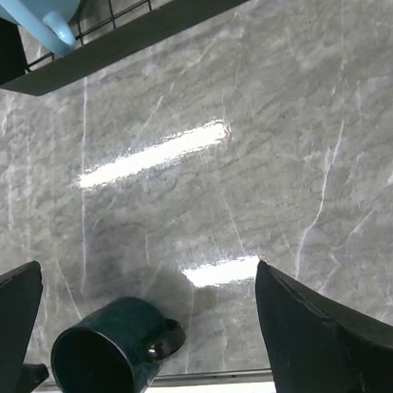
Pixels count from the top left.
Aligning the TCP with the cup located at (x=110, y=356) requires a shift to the left.
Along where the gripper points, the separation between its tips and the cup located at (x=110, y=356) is 0.065 meters.
